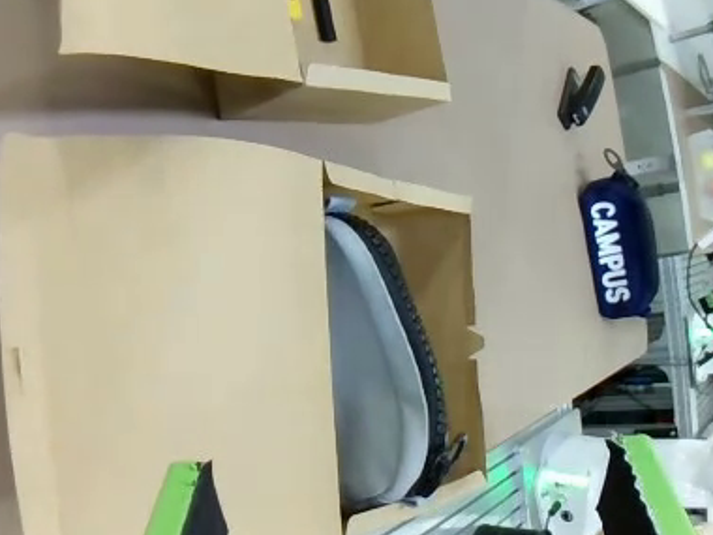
Of the point at <644, 160> and the point at <254, 282>, the one sitting further away is the point at <644, 160>.
The estimated depth of the point at <409, 526> from the camera is 0.814 m.
A straight line from the point at <635, 485> to the point at <49, 42> would be 0.404 m long.
The photo places the point at <252, 244> at a depth of 0.384 m.
